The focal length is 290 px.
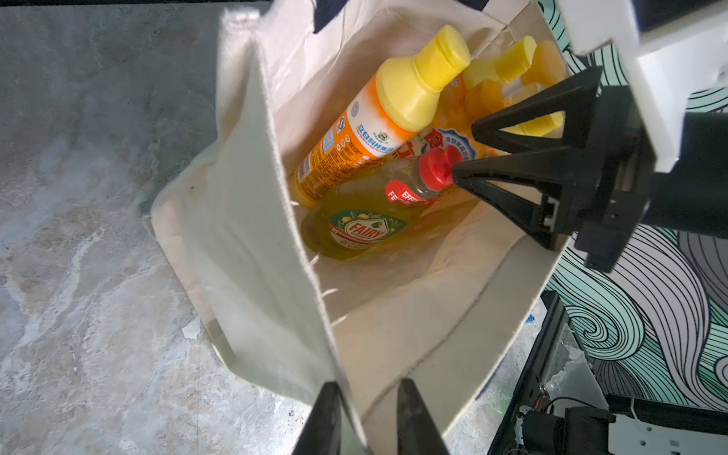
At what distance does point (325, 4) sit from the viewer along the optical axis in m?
0.140

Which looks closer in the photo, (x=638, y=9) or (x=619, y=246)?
(x=638, y=9)

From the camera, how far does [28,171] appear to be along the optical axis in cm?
23.8

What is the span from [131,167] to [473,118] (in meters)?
0.318

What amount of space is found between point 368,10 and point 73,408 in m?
0.357

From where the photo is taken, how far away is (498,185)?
202 millimetres

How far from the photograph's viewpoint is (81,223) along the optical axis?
0.814ft

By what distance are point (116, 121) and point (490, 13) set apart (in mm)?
361

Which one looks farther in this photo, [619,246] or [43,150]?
[43,150]

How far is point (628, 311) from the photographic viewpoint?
592 millimetres

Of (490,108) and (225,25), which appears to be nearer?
(225,25)

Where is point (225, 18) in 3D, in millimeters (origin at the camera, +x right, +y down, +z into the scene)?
(-39, -55, 81)

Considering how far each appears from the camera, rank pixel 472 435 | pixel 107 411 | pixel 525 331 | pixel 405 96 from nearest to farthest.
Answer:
1. pixel 405 96
2. pixel 107 411
3. pixel 472 435
4. pixel 525 331

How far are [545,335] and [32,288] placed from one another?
757 mm

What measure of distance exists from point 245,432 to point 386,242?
218mm

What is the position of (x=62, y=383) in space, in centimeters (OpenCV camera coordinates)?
(-22.9, 11.1, 22.2)

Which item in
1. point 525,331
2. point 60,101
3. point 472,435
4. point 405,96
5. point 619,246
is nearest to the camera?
point 619,246

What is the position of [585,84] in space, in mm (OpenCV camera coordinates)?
(134, -81, 172)

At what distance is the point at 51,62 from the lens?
26.3 centimetres

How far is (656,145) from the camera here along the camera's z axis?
12.0cm

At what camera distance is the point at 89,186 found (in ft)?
0.841

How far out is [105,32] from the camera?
291mm

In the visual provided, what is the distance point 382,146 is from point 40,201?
0.925ft
